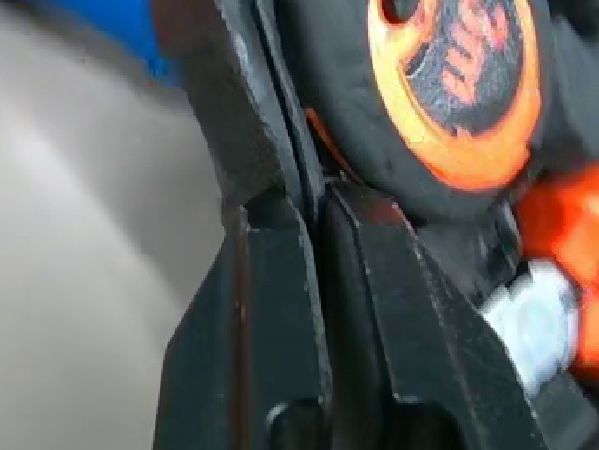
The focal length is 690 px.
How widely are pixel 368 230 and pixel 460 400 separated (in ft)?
0.08

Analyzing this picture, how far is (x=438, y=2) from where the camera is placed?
0.365 ft

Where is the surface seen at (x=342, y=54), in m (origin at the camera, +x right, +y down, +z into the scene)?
(0.006, -0.024, 0.098)

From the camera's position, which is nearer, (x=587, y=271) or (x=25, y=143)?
(x=587, y=271)

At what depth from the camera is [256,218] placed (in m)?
0.08

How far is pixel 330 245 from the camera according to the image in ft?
0.27

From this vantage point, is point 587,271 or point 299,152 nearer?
point 299,152

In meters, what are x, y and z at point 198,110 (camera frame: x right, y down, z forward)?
(-0.015, -0.017, 0.100)

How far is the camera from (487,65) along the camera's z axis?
0.12 metres

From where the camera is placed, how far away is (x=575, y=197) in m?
0.14

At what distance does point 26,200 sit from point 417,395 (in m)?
0.17

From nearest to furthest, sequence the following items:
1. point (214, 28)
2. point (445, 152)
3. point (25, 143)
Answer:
point (214, 28) < point (445, 152) < point (25, 143)

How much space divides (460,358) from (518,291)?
7.2 centimetres

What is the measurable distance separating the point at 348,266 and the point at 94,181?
6.15 inches

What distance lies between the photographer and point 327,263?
8.2cm

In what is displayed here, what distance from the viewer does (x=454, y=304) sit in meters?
0.07

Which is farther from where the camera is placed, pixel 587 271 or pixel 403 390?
pixel 587 271

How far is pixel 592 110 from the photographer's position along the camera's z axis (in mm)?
145

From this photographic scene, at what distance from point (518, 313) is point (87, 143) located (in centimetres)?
15.2

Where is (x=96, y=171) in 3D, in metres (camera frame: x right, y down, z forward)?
(-0.065, -0.017, 0.217)

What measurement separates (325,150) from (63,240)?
0.401ft

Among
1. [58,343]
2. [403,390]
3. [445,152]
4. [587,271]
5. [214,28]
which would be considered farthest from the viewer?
[58,343]

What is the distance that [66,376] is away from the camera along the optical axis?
0.551 ft
